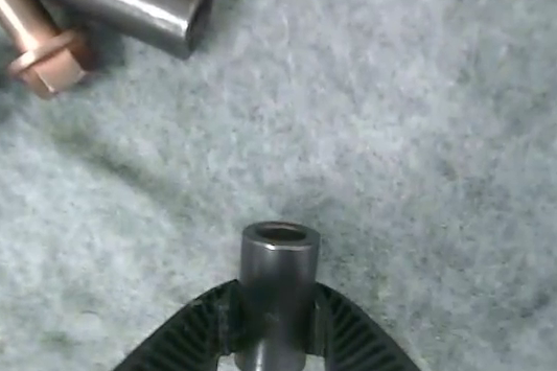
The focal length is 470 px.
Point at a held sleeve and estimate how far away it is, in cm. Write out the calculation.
Location: (279, 261)
Opposite edges: (244, 299), (314, 301)
Span in pixels = √((314 − 244)² + (301 − 299)²) = 70 px
Physical span ≈ 1.7 cm
Depth = focal length × physical span ÷ span in pixels = 470 × 1.7 ÷ 70 = 11.4 cm
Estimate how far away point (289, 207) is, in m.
0.126
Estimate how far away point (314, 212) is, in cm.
12.6
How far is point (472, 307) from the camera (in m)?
0.134
